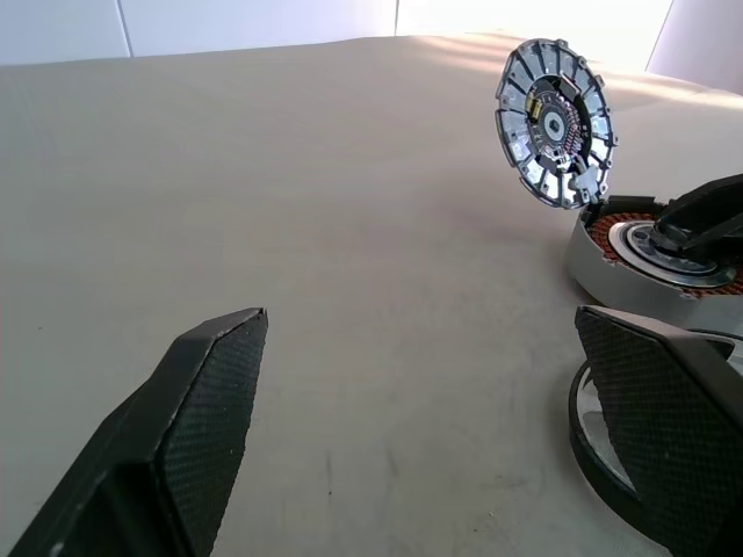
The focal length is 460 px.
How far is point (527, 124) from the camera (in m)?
0.236
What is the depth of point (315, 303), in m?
0.222
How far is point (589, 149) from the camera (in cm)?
25.4
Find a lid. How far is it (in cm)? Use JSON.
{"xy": [553, 115], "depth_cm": 24.6}
